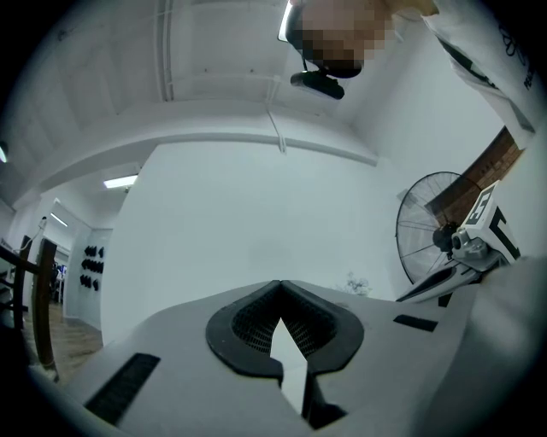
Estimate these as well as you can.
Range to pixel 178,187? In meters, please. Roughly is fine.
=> 0.60 meters, roughly.
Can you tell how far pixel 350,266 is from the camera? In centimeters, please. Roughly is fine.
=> Estimated at 57 centimeters.
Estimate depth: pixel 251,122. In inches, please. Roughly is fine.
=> 42 inches.
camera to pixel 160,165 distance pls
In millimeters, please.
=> Roughly 653 millimeters.
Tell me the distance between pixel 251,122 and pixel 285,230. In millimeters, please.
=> About 1112 millimeters apart.
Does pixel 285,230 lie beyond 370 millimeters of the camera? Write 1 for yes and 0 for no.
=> 1
